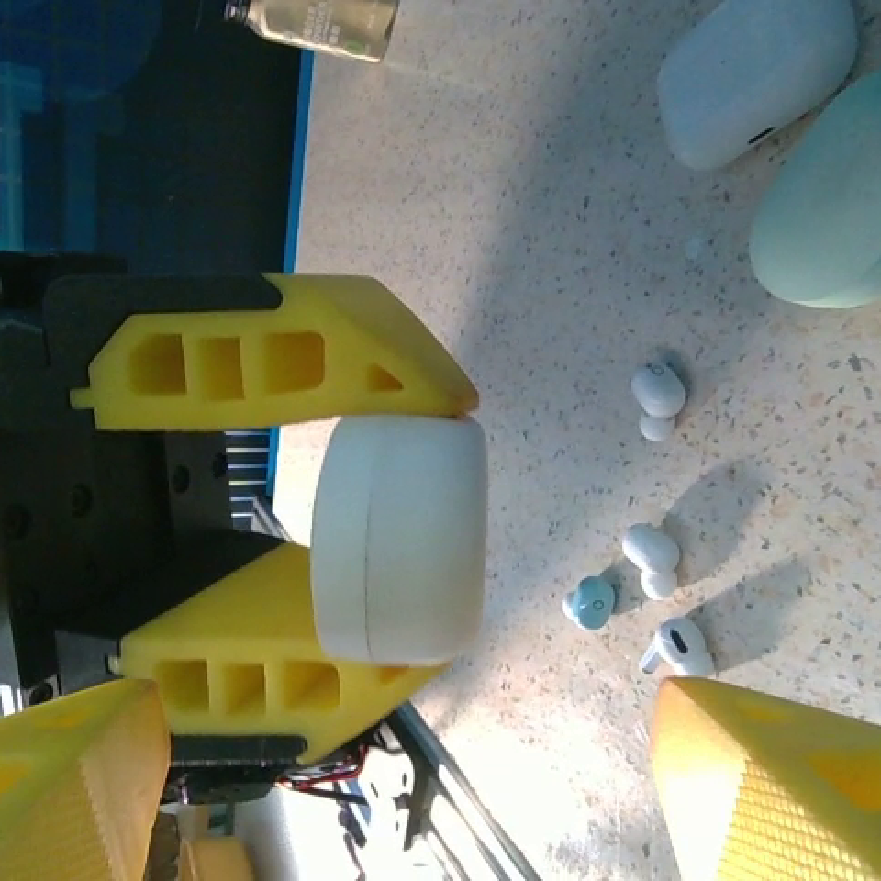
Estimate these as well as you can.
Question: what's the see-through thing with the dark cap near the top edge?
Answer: it's a clear bottle with printing on it.

Question: To point directly at the white case at (395, 533), which way does the arm need to shift in the wrist camera view, upward or downward?
Answer: Up.

Question: How far in the gripper's pointing direction does the white case at (395, 533) lie beyond the fingertips?
Answer: 2.0 cm.

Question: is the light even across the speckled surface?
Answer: no, bright glare at the bottom and shadows elsewhere

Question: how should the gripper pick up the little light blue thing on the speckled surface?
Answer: gently, with a light pinch

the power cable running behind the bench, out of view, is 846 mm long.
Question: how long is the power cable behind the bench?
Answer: 846 mm

